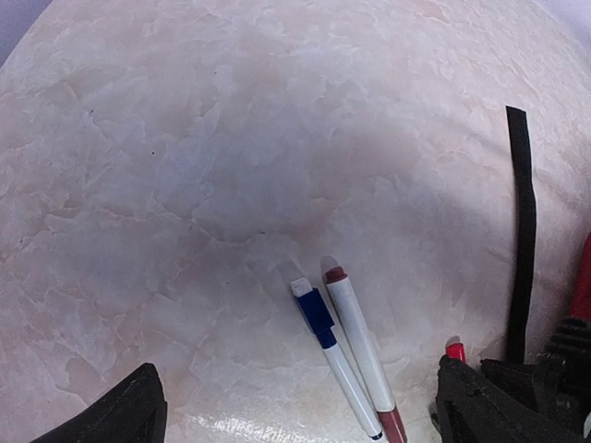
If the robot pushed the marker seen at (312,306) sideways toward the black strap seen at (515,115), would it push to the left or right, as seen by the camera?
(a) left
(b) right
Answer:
(b)
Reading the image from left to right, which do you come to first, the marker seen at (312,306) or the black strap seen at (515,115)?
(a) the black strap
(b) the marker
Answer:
(b)
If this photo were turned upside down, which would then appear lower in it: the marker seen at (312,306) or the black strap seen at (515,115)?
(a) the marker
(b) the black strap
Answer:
(b)
